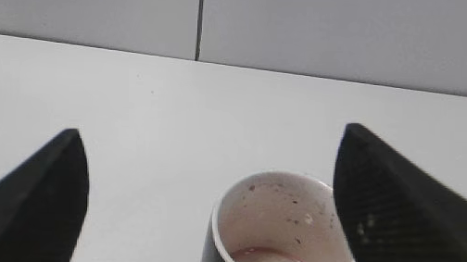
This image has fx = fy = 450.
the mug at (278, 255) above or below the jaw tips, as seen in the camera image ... Below
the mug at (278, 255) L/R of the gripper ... Right
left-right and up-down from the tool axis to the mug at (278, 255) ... 4.3cm to the right, 16.0cm down
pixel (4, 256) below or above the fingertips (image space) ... Below
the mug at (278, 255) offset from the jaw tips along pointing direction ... 12.1cm
